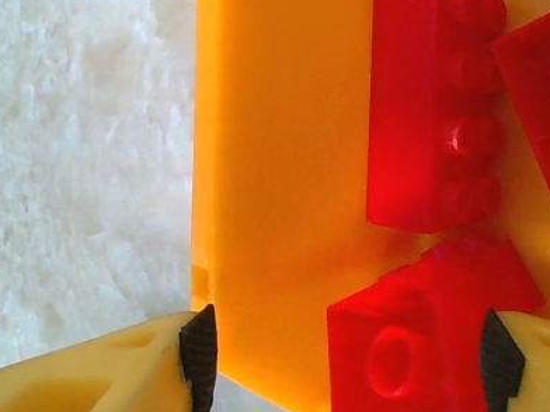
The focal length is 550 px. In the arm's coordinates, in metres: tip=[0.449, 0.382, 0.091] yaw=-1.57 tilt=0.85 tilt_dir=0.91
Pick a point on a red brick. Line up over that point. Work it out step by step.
Red brick: at (421, 377)
Spot straight below the gripper: (471, 290)
Error right in the image: about -0.002 m
Error up in the image: about -0.015 m
Image right, in the arm's axes = (cos(yaw), sin(yaw)) = (cos(-1.57), sin(-1.57)) = (0.001, -1.000)
Image up, in the arm's axes = (-sin(yaw), cos(yaw)) = (1.000, 0.001)
Move = error right * image right + error up * image up = -0.002 * (0.001, -1.000) + (-0.015) * (1.000, 0.001) = (-0.015, 0.002) m
New position = tip + move = (0.449, 0.382) + (-0.015, 0.002) = (0.434, 0.384) m
Length of the move = sqrt((-0.015)^2 + 0.002^2) = 0.015 m
Lined up before moving (within 0.02 m)? 0.015 < 0.02, so yes
